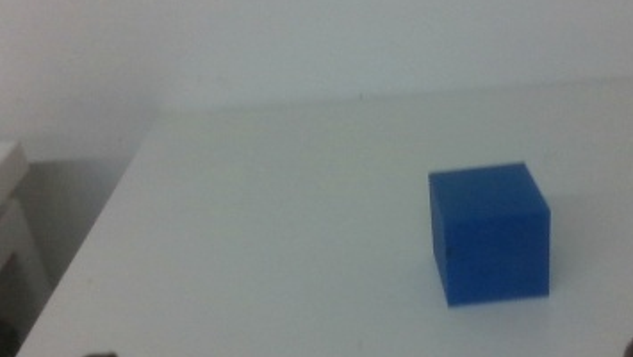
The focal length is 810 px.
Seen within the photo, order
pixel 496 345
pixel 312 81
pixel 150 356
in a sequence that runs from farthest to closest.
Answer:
pixel 312 81 → pixel 150 356 → pixel 496 345

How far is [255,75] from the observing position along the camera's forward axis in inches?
25.59

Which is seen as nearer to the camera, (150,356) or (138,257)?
(150,356)

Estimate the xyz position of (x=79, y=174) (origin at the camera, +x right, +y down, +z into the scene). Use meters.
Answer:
(-0.204, -0.004, 0.713)

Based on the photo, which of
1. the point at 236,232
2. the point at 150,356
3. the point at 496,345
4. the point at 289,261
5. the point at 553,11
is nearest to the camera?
the point at 496,345

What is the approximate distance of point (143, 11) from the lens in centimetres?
63.5

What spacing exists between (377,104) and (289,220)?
17.9 cm

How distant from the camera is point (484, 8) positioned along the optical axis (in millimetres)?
602

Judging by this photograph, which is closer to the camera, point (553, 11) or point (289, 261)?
point (289, 261)

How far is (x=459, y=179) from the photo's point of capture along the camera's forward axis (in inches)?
15.91

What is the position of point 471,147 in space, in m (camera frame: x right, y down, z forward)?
(0.107, -0.022, 0.551)

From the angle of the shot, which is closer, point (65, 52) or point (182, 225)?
point (182, 225)

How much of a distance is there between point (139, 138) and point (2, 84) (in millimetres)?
116

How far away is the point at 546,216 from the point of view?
36.6cm

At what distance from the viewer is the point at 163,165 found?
23.56 inches

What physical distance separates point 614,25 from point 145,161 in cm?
36.3

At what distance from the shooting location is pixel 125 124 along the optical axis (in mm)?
685

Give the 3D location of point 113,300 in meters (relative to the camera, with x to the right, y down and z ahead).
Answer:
(-0.111, 0.067, 0.448)

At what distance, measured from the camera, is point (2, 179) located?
63.3 centimetres

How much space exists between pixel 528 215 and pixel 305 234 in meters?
0.156

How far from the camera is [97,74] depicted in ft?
2.180

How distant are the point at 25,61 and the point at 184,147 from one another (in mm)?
156

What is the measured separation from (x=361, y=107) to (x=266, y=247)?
20.1 centimetres
